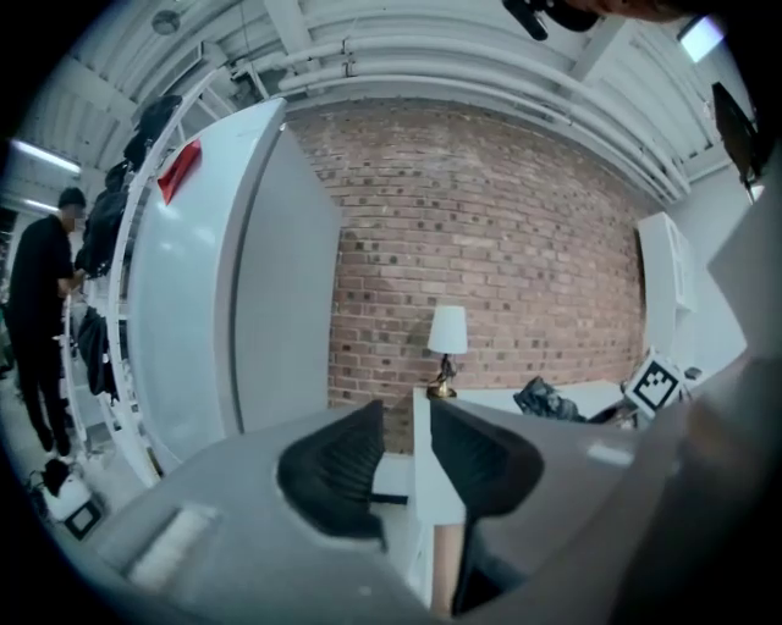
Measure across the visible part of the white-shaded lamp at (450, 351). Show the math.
True span: about 11.5 cm
Edge pixels: (435, 351), (466, 351)
Span in the image = 466 - 435 = 31 px
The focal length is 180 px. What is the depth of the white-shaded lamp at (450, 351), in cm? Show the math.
Depth = focal length * true span / span in the image = 180 * 11.5 / 31 = 66.8 cm
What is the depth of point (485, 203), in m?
0.798
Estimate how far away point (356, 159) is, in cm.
82.1
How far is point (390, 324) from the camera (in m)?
0.808
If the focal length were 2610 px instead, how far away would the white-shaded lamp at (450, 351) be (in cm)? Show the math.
Depth = focal length * true span / span in the image = 2610 * 11.5 / 31 = 968.2 cm
